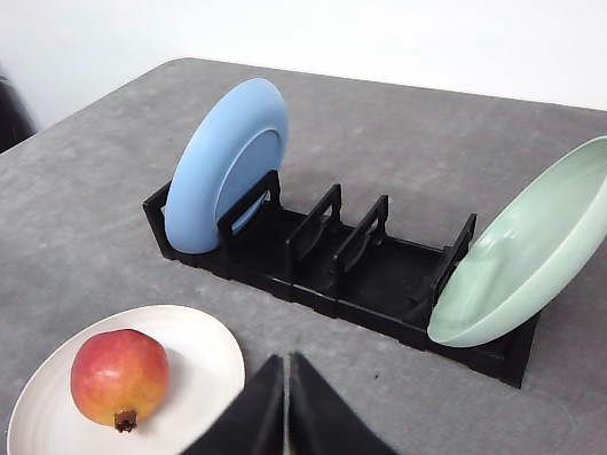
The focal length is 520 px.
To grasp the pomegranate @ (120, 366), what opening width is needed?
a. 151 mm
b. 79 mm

b

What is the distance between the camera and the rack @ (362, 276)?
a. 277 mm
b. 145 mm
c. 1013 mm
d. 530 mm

d

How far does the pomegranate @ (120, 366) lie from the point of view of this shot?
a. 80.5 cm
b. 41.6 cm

b

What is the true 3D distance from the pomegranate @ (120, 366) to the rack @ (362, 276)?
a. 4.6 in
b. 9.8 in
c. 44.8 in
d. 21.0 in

b

